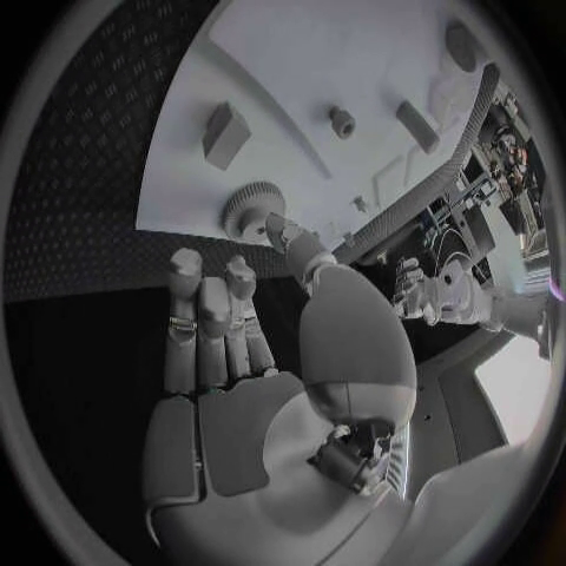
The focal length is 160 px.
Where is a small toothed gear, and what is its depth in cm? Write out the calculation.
Pixel: (244, 217)
Edge pixels: (233, 238), (272, 185)
Span in the image = sqrt((272 - 233)^2 + (238 - 185)^2) = 66 px
True span ≈ 5.4 cm
Distance = focal length * true span / span in the image = 160 * 5.4 / 66 = 13.1 cm
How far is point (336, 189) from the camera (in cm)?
17.0
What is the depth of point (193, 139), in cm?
7.0
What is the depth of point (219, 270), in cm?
22.5
